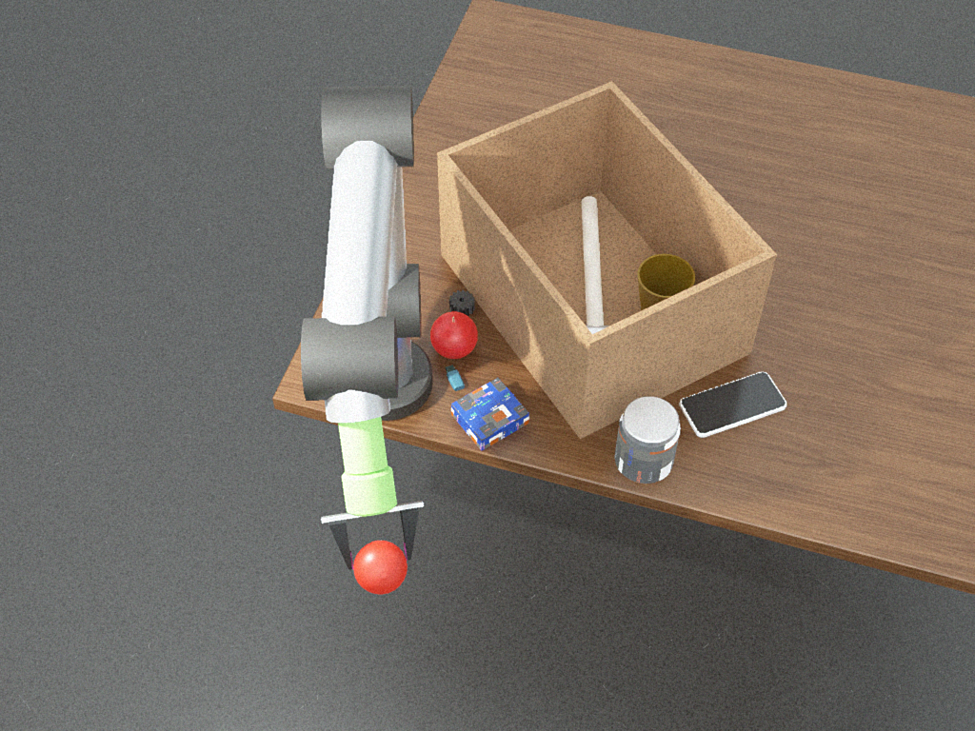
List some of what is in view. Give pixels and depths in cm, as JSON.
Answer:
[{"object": "cup", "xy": [663, 278], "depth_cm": 202.6}, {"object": "plug", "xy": [454, 378], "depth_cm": 195.1}]

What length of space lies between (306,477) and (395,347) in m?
1.057

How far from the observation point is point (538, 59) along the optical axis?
238.1 centimetres

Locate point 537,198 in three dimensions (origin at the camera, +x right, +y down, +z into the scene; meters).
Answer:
(0.078, -0.262, 2.113)

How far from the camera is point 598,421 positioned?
1891 mm

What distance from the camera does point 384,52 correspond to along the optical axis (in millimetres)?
3355

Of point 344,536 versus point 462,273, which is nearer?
point 344,536

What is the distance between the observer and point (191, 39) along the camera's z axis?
11.104ft

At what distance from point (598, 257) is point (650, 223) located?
0.318ft

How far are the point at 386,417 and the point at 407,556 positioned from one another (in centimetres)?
29.5

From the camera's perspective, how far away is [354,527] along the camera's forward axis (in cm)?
254.7

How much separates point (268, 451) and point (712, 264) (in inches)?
42.17

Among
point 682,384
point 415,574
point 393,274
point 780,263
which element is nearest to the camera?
point 393,274

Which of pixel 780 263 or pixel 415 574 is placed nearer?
pixel 780 263

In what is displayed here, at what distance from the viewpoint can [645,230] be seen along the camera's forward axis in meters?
2.105

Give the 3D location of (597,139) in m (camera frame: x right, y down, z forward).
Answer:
(0.170, -0.350, 2.086)

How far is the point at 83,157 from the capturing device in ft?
10.284

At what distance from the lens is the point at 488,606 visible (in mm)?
2449
